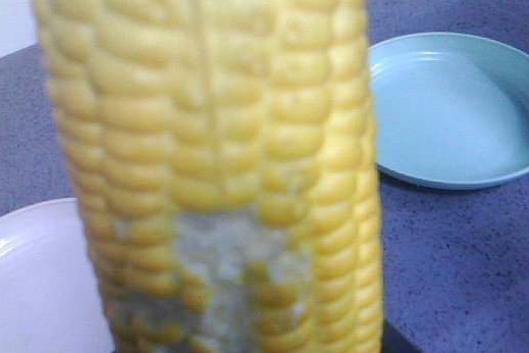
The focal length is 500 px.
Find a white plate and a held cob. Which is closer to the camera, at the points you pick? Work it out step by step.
White plate: at (15, 315), depth: about 36.8 cm
Held cob: at (239, 234), depth: about 7.0 cm
Depths: 7.0 < 36.8
Closer to the camera: held cob
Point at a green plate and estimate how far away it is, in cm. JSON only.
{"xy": [464, 105], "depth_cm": 45.4}
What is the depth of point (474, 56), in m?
0.48
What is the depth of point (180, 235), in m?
0.07
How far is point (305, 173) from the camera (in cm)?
6.9
